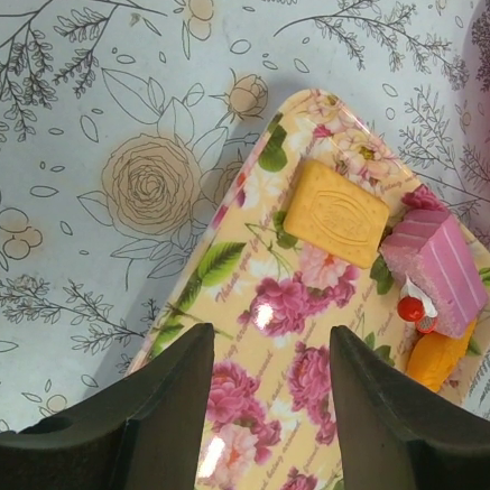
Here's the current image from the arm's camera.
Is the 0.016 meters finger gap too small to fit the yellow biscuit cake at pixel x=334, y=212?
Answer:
yes
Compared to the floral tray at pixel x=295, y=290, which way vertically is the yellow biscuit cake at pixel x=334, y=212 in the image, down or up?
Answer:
up
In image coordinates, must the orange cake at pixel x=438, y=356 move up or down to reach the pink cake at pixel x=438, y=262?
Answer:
up
